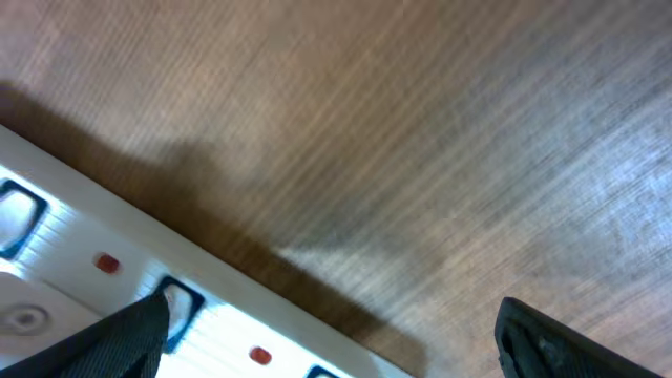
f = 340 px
> What depth would a depth sensor at the camera report for point 455,258?
112 mm
> Based on this photo, what's the distance between point 22,255 and point 317,151?
93 mm
> Find a socket. Give the pixel, then the depth in mm.
127,284, 102 mm
